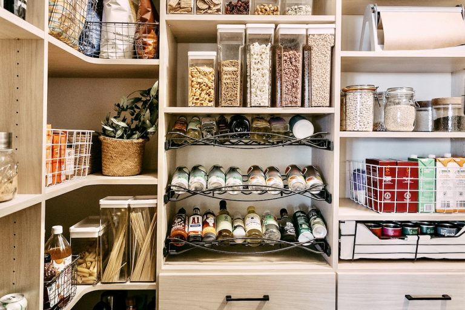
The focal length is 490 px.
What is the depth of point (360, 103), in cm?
183.7
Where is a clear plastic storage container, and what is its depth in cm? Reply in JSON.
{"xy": [115, 238], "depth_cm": 180.3}
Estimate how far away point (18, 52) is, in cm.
140.5
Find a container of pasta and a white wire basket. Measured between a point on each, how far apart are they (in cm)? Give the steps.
Container of pasta: pixel (88, 249), depth ≈ 178.0 cm
White wire basket: pixel (66, 155), depth ≈ 164.5 cm
Difference in the image plane ≈ 34.0 cm
Depth difference = 178.0 - 164.5 = 13.5 cm
Distance = sqrt(difference in the image plane^2 + depth difference^2) = sqrt(34.0^2 + 13.5^2) = 36.6 cm
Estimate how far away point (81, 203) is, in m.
2.127
